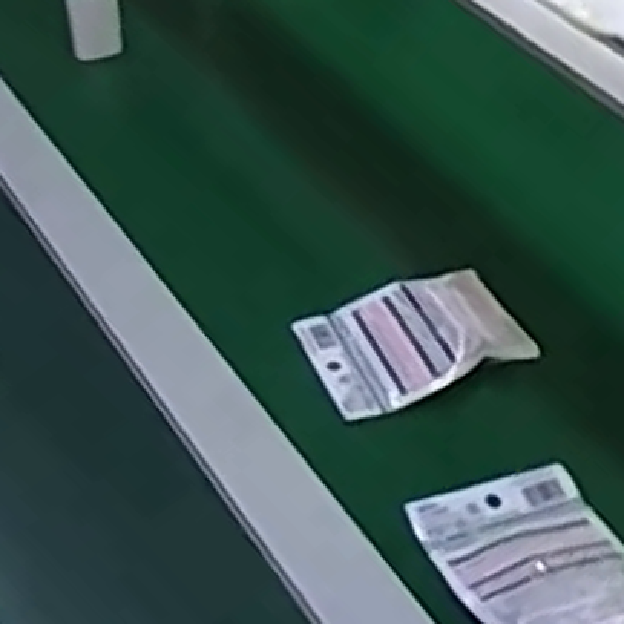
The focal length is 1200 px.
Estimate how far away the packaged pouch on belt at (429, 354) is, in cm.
75.6
